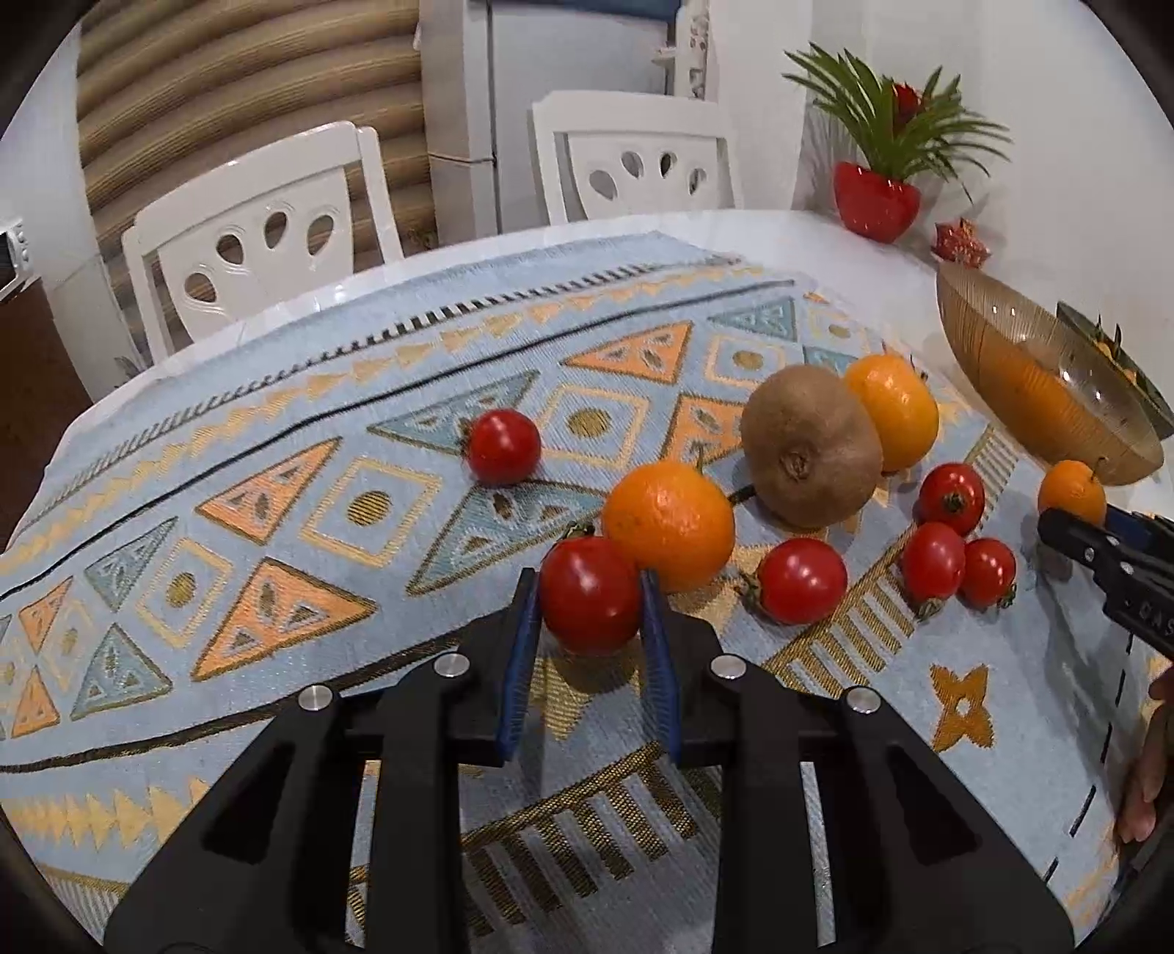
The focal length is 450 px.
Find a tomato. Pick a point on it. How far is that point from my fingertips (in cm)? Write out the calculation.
Where the fingertips would meet: at (586, 588), depth: about 13.1 cm
Tomato: at (588, 584), depth: about 10.8 cm
Ahead = object depth - fingertip depth = 10.8 - 13.1 = -2.3 cm
Right of the fingertips: about 0.1 cm
Down from the fingertips: about -0.7 cm
Total distance = sqrt(ahead^2 + right^2 + down^2) = sqrt((-2.3)^2 + 0.1^2 + (-0.7)^2) = 2.4 cm
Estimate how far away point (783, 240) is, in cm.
46.7
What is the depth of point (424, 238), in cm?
143.7
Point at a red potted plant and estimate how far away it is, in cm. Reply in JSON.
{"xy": [882, 197], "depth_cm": 48.3}
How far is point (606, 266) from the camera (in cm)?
33.9
